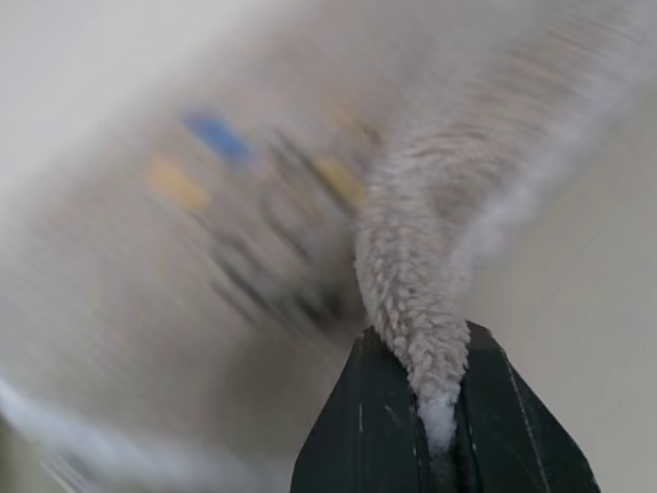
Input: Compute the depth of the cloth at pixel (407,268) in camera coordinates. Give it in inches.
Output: That's 3.2 inches.
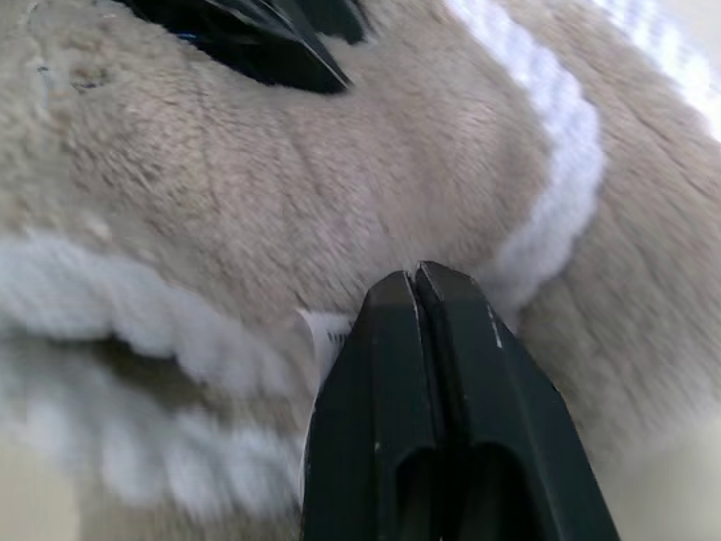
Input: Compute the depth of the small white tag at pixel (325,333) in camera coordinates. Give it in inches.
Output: That's 3.2 inches.
